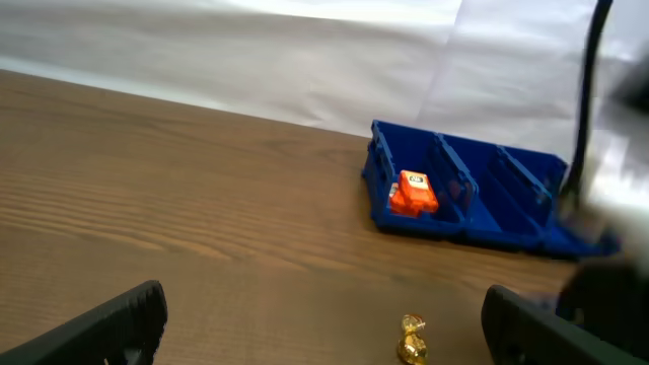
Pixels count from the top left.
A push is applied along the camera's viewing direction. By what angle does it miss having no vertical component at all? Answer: 31°
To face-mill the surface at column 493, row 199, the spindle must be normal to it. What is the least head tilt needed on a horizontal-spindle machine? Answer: 7°
